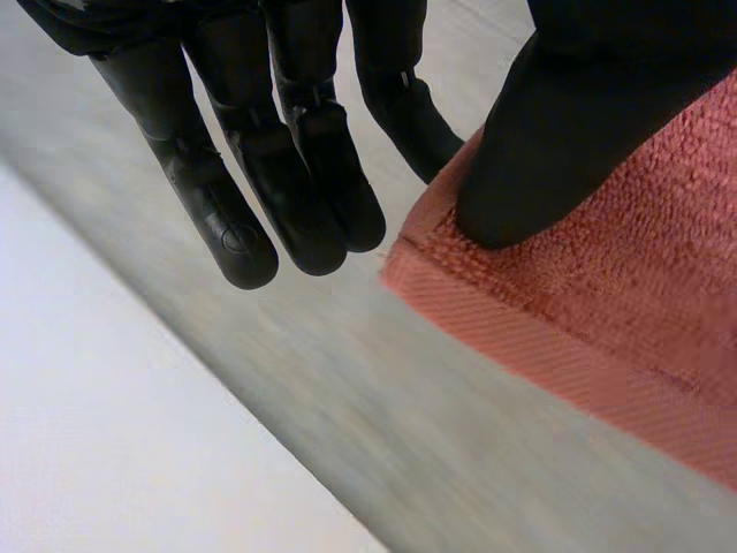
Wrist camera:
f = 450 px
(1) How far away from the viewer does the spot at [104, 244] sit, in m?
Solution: 0.399 m
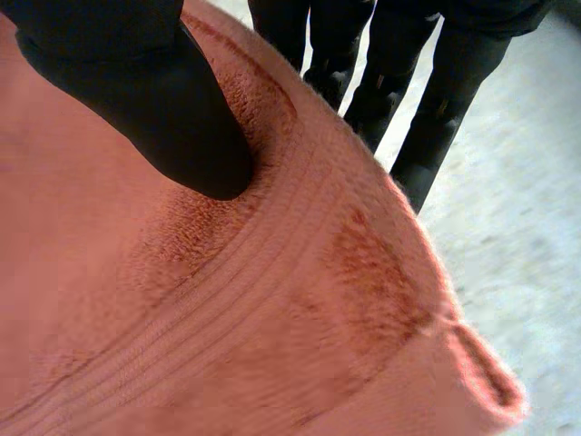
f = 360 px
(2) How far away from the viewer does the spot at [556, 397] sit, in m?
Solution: 0.566 m
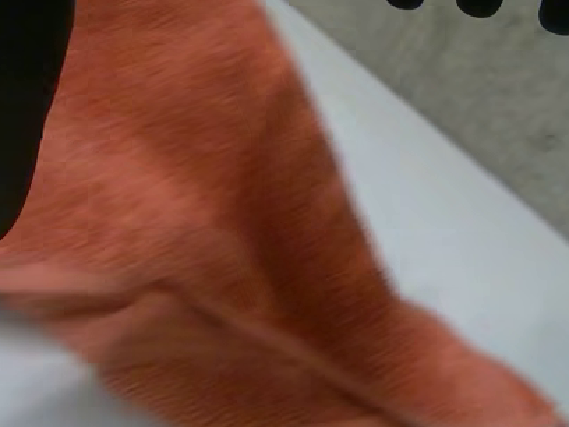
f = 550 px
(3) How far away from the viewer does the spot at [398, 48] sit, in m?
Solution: 0.685 m
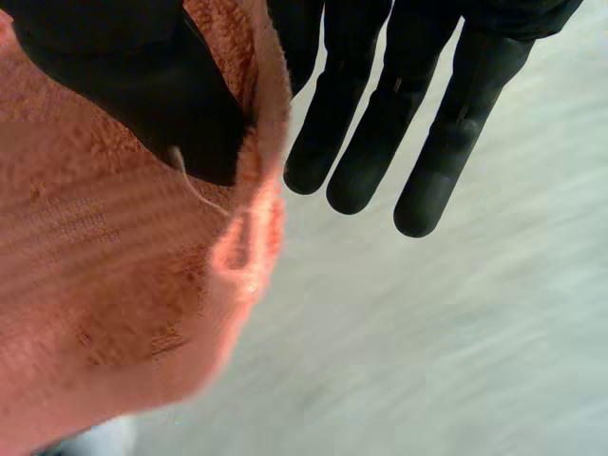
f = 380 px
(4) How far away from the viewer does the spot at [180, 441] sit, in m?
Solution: 0.569 m
